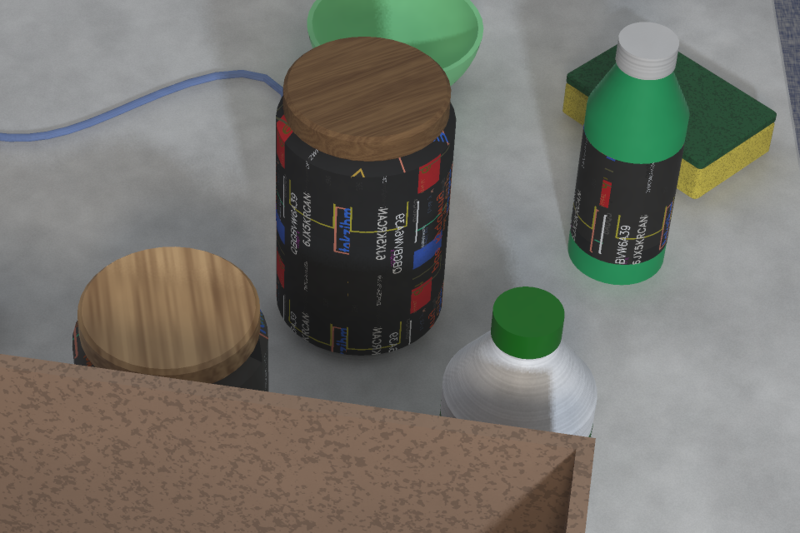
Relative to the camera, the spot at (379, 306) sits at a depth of 100.3 cm.
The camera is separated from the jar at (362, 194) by 95.1 cm.
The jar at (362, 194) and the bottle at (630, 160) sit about 15.1 cm from each other.
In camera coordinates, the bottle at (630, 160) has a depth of 102.0 cm.
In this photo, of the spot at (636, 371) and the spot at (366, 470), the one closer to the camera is the spot at (366, 470).
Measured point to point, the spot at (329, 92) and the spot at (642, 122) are 16.2 cm apart.
